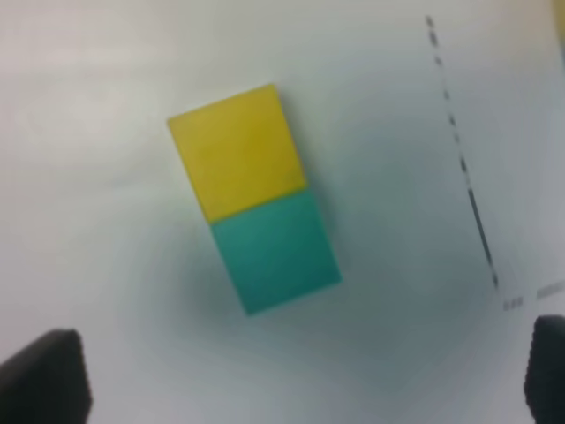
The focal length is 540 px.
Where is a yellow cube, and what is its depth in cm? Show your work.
Location: (234, 141)
Endpoints: (187, 172), (291, 135)
Apparent size = √((291 - 187)² + (172 - 135)²) = 110 px
True size ≈ 4.5 cm
Distance = focal length · true size / apparent size = 540 · 4.5 / 110 = 22.1 cm
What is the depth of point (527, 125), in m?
0.269
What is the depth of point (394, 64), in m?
0.254
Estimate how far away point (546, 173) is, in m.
0.275
